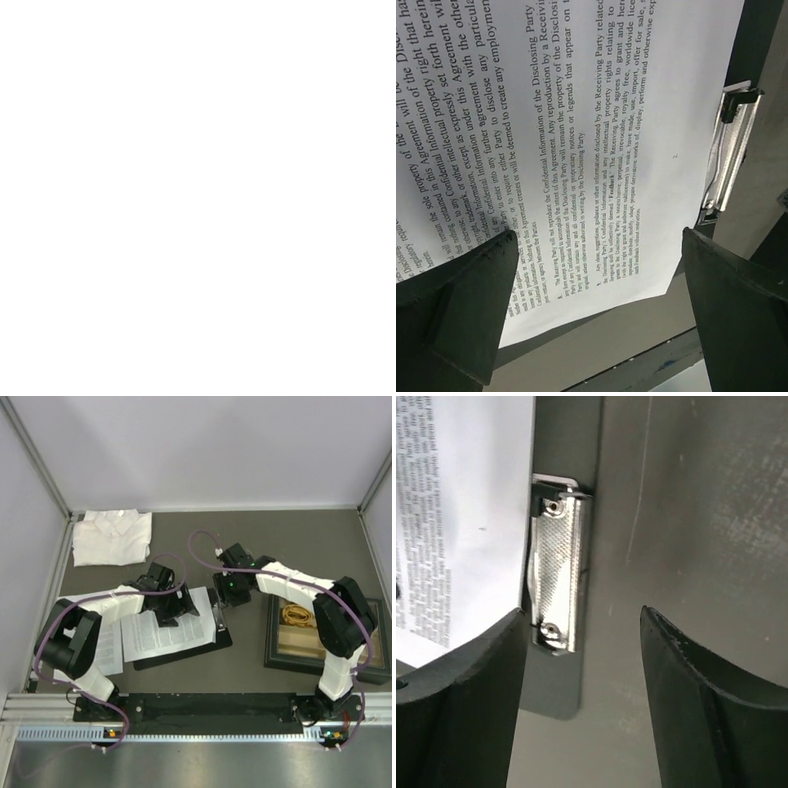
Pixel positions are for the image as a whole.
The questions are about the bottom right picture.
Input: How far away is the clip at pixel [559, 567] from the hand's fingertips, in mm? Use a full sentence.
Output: The clip at pixel [559, 567] sits 43 mm from the gripper's fingertips.
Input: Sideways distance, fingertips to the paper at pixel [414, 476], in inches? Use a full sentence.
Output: The lateral shift required before the jaws line up with the paper at pixel [414, 476] is 3.3 in to the left.
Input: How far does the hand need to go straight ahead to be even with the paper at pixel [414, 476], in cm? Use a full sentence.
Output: Depth-wise, along the approach, the paper at pixel [414, 476] lies in front of the fingers by 7.1 cm.
